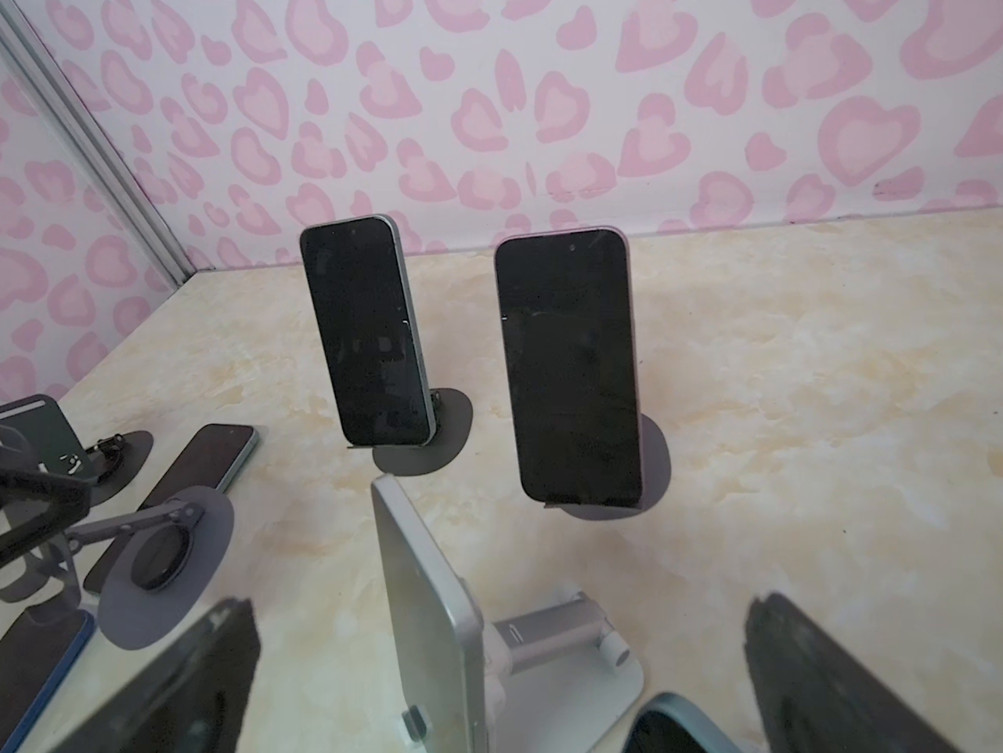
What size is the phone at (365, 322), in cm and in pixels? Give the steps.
Actual span: about 14.5 cm
Opposite edges: (345, 220), (390, 445)
Span in pixels = sqrt((390 - 345)^2 + (445 - 220)^2) = 229 px
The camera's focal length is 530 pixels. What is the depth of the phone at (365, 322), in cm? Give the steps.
Depth = focal length * actual span / span in pixels = 530 * 14.5 / 229 = 33.6 cm
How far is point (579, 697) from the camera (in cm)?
25.9
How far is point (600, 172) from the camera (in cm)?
54.4
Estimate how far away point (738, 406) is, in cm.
35.6
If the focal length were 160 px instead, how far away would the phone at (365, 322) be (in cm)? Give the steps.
Depth = focal length * actual span / span in pixels = 160 * 14.5 / 229 = 10.1 cm
